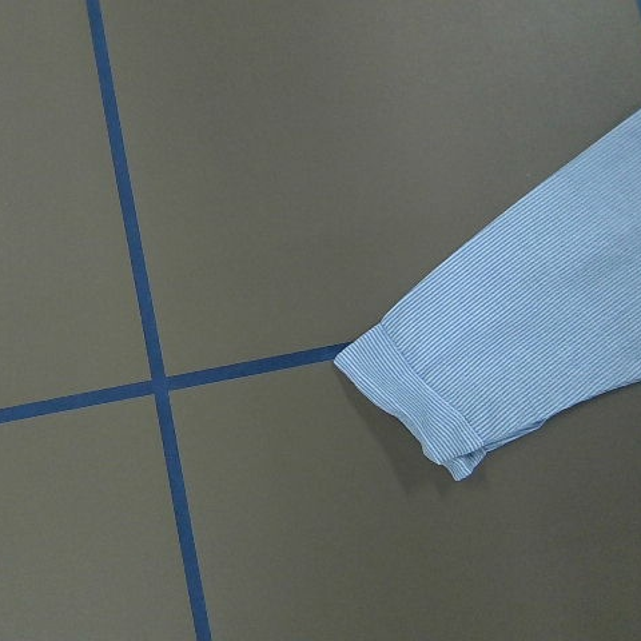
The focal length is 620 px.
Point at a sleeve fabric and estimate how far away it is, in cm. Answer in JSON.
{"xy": [549, 313], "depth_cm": 42.7}
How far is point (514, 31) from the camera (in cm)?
45.1
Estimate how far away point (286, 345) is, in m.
0.434
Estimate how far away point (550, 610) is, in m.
0.413
